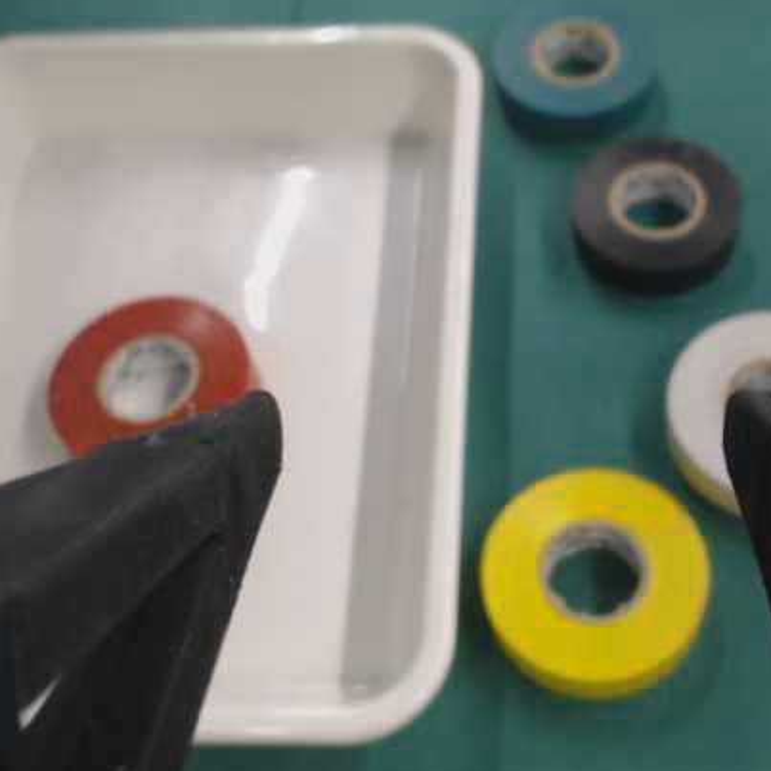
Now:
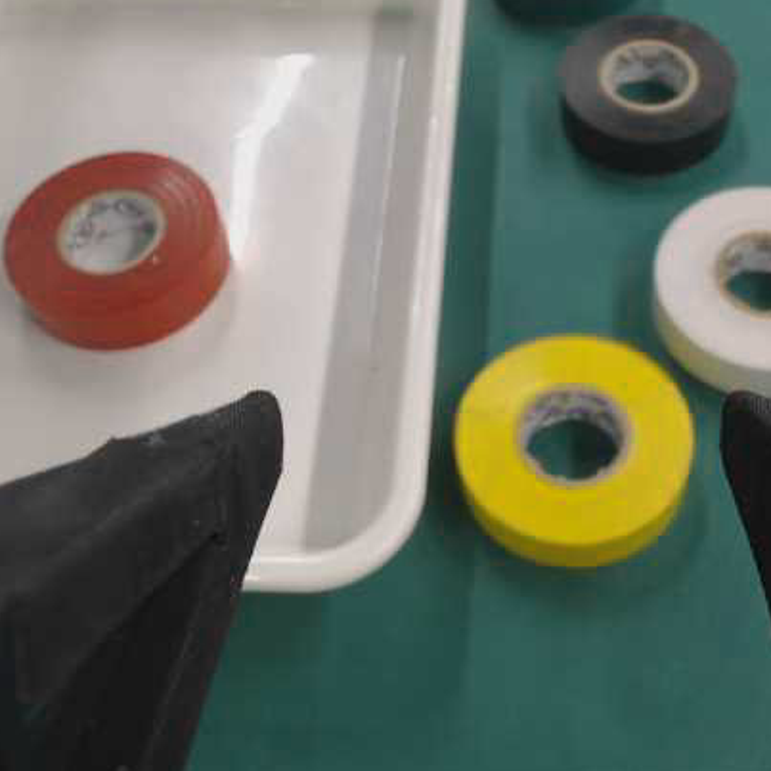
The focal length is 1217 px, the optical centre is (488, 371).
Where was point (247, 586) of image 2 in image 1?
[290, 740]
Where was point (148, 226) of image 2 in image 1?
[183, 371]
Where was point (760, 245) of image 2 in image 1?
[770, 371]
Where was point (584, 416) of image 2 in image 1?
[604, 547]
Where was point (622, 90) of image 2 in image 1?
[632, 214]
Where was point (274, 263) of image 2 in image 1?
[302, 398]
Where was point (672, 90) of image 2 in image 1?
[681, 212]
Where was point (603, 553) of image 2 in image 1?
[627, 689]
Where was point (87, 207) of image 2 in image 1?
[125, 353]
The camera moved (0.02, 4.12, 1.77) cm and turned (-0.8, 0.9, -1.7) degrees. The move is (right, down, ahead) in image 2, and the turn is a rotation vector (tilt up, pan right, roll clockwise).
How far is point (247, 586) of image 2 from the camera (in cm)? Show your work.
In image 1: (290, 740)
Lens distortion: small
Without the rotation = (290, 740) rotated by (0.8, -0.9, 1.7) degrees = (261, 716)
Shift in y = 716 - 586 = 130 px
Pixels from centre = 716 - 371 = 345 px
Depth = (focal length * move down - pixels from centre * move ahead) / shift = (1217 * 4.12 - 345 * 1.77) / 130 = (5014.04 - 610.65) / 130 = 4403.39 / 130 = 33.9 cm
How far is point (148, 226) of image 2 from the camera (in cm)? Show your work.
In image 1: (183, 371)
Lens distortion: small
Without the rotation = (183, 371) rotated by (0.8, -0.9, 1.7) degrees = (163, 345)
Shift in y = 345 - 226 = 119 px
Pixels from centre = 345 - 371 = -26 px
Depth = (focal length * move down - pixels from centre * move ahead) / shift = (1217 * 4.12 - (-26) * 1.77) / 119 = (5014.04 - (-46.02)) / 119 = 5060.06 / 119 = 42.5 cm
